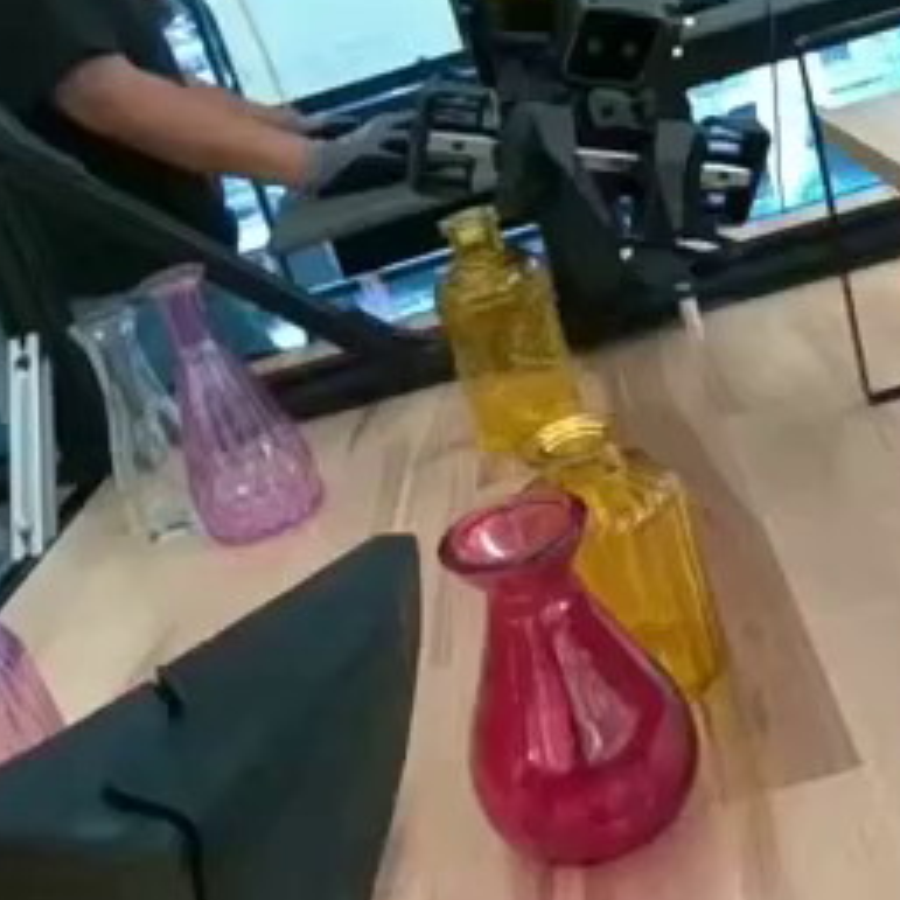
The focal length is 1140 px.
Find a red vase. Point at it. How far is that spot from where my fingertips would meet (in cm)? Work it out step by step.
Where the fingertips would meet: at (693, 582), depth ≈ 10.9 cm
Red vase: at (586, 744), depth ≈ 31.4 cm
Ahead = object depth - fingertip depth = 31.4 - 10.9 = 20.5 cm
Right of the fingertips ≈ -1.0 cm
Down from the fingertips ≈ 8.0 cm
Distance = sqrt(ahead^2 + right^2 + down^2) = sqrt(20.5^2 + (-1.0)^2 + 8.0^2) = 22.0 cm
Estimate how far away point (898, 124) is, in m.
0.442
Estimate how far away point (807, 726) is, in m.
0.363
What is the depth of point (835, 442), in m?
0.537
